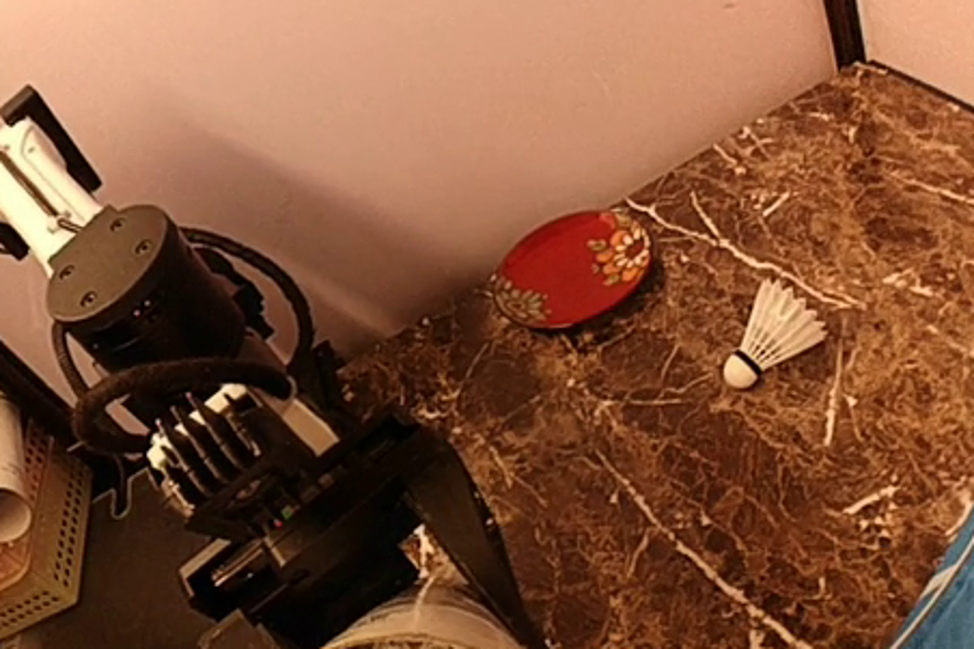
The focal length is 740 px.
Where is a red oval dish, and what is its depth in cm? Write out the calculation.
Location: (585, 261)
Edge pixels: (496, 303), (648, 235)
Span in the image = √((648 - 496)² + (303 - 235)²) = 167 px
True span ≈ 15.8 cm
Depth = focal length · true span / span in the image = 740 · 15.8 / 167 = 70.0 cm
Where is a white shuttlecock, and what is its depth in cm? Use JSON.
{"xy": [781, 328], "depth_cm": 48.4}
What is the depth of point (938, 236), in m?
0.50
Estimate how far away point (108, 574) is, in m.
0.73
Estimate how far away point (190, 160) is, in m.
0.65
